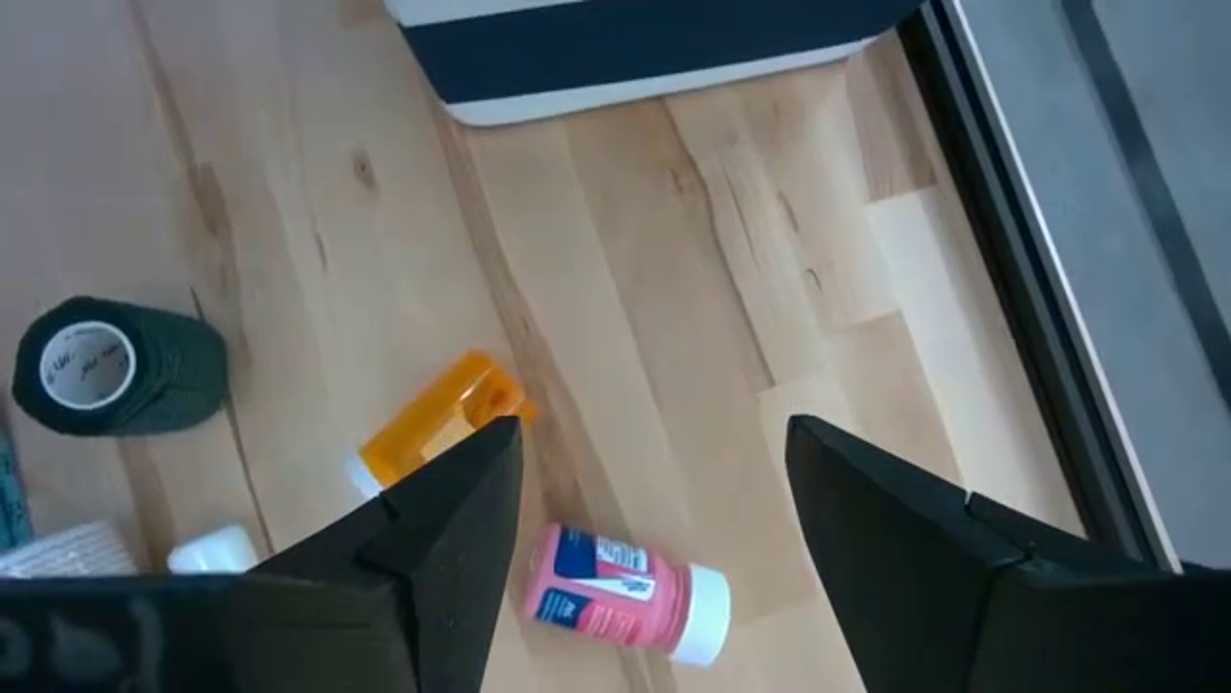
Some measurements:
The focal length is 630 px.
### need width of the pink-labelled bottle seen at [626, 591]
Answer in cm.
3.8

### Measure how far the pink-labelled bottle seen at [626, 591] and the black tape roll seen at [116, 366] are from each other. Answer in cm.
20.6

### Report the depth value at the pink-labelled bottle seen at [626, 591]. Answer in cm.
24.0

### wondering how long the pink-labelled bottle seen at [626, 591] is
Answer in cm.
8.0

